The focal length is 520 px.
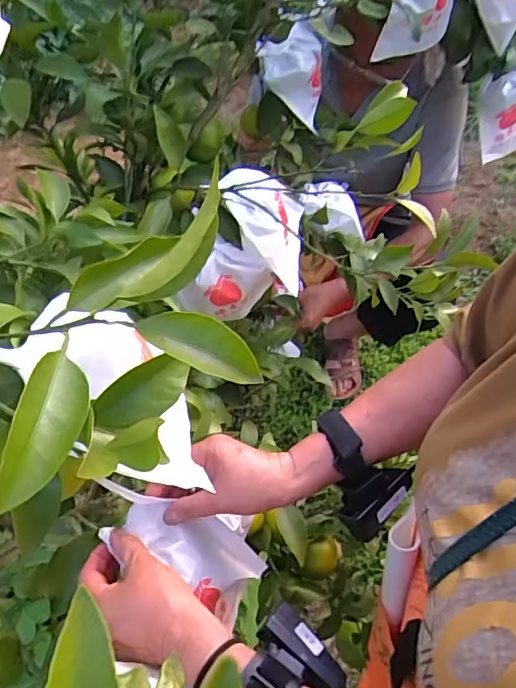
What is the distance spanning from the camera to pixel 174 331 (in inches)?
10.01

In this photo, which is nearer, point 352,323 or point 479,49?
point 479,49

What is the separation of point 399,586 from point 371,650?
103 millimetres

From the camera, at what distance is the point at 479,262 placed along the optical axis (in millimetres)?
573

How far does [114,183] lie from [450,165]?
684mm

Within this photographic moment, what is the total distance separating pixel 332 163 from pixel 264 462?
61.3cm

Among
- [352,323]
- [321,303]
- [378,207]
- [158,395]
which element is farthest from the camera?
[352,323]

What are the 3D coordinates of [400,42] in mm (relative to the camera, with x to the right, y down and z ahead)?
(194, -410, 708)

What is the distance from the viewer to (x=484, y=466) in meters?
0.306

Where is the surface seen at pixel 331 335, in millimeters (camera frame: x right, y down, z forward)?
(193, -24, 1377)

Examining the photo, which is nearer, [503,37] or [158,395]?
[158,395]

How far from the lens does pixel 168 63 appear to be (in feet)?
2.301

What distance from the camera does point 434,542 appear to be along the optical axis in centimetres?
32.8

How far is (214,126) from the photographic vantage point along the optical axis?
2.426ft

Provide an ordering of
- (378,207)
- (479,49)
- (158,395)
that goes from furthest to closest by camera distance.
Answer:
1. (378,207)
2. (479,49)
3. (158,395)

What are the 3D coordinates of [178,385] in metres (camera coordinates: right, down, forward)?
(-0.043, 0.022, 0.282)

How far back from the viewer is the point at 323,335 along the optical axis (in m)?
1.392

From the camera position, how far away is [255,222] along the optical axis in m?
0.605

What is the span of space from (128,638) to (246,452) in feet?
0.529

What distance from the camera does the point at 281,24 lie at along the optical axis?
24.21 inches

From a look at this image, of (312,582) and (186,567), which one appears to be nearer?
(186,567)

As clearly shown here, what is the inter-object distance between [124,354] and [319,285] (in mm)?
784

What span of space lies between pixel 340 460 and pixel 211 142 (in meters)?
0.531
